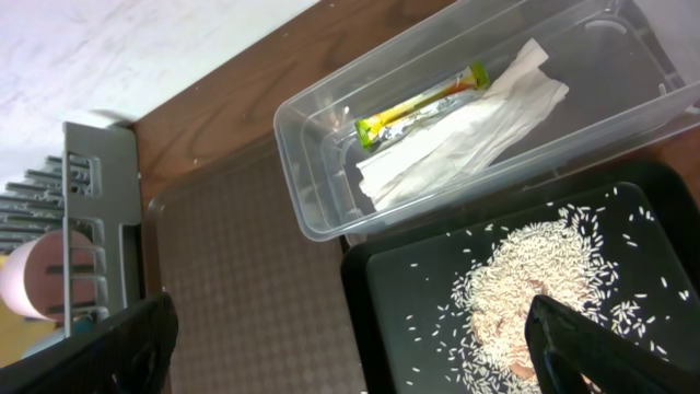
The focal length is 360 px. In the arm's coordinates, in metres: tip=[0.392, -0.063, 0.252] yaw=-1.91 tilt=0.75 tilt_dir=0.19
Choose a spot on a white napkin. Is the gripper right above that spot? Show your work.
White napkin: at (451, 149)
Where the gripper would land: (469, 286)
Gap right in the picture ~ -0.008 m
Gap up in the picture ~ 0.128 m
Picture right, in the arm's axes = (cos(yaw), sin(yaw)) = (cos(-1.91), sin(-1.91)) = (-0.333, -0.943)
Picture up, in the arm's axes = (-sin(yaw), cos(yaw)) = (0.943, -0.333)
Move = gap right * picture right + gap up * picture up = -0.008 * (-0.333, -0.943) + 0.128 * (0.943, -0.333) = (0.123, -0.035) m
Goal = tip + move = (0.392, -0.063) + (0.123, -0.035) = (0.515, -0.098) m
Distance to move = sqrt(0.123**2 + (-0.035)**2) = 0.128 m
Lined up (within 0.02 m)? 0.128 >= 0.02, so no
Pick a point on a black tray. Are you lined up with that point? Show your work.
Black tray: at (395, 290)
Where the gripper would land: (469, 286)
Gap right in the picture ~ -0.071 m
Gap up in the picture ~ -0.006 m
Picture right, in the arm's axes = (cos(yaw), sin(yaw)) = (cos(-1.91), sin(-1.91)) = (-0.333, -0.943)
Picture up, in the arm's axes = (-sin(yaw), cos(yaw)) = (0.943, -0.333)
Move = gap right * picture right + gap up * picture up = -0.071 * (-0.333, -0.943) + (-0.006) * (0.943, -0.333) = (0.018, 0.069) m
Goal = tip + move = (0.392, -0.063) + (0.018, 0.069) = (0.410, 0.006) m
Distance to move = sqrt(0.018**2 + 0.069**2) = 0.071 m
Lined up (within 0.02 m)? 0.071 >= 0.02, so no
